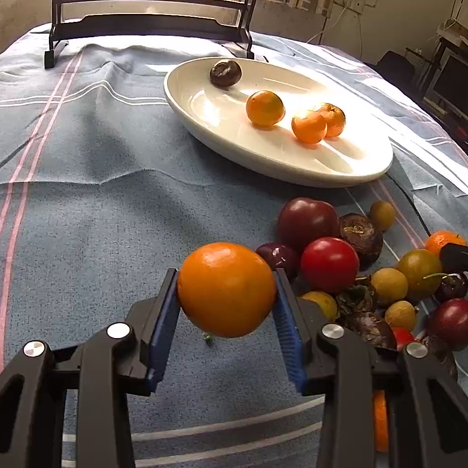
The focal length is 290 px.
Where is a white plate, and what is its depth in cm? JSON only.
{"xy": [210, 111], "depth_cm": 28.6}
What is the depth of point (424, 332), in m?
0.154
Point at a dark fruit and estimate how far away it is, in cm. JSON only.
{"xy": [361, 234], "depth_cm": 18.4}
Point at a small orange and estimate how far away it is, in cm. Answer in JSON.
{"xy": [309, 124], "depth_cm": 26.2}
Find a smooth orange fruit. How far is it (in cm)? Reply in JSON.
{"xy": [226, 286], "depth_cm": 9.8}
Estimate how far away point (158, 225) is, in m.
0.178
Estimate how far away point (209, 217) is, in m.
0.186
